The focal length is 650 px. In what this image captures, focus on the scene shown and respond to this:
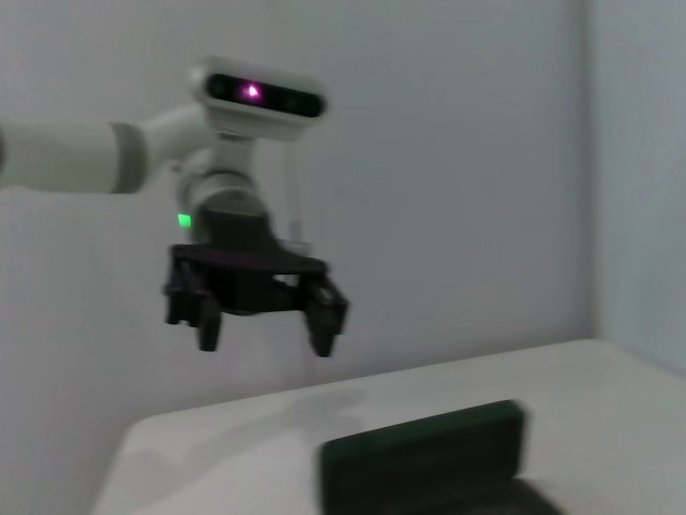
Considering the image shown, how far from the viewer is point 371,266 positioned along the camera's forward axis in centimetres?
81.1

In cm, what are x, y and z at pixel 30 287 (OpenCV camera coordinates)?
(-36.4, 3.1, 74.6)

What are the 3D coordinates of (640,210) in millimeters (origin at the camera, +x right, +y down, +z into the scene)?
(329, -55, 743)

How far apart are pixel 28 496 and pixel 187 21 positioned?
0.58 meters

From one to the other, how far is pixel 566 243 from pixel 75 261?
0.60m

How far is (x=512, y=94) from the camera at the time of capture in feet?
2.63

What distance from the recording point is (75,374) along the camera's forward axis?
77.1 centimetres

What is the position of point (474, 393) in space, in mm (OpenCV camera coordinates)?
(139, 150, 733)

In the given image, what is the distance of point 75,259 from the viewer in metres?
0.75

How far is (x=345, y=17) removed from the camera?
2.478 feet

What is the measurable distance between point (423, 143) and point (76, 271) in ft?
1.43

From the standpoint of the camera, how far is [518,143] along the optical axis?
0.81m

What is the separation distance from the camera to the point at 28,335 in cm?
75.6

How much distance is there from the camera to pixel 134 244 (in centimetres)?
75.8

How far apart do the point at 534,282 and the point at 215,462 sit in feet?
1.50

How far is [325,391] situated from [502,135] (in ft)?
1.26

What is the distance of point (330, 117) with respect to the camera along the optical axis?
77.1 centimetres

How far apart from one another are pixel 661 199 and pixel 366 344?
379mm
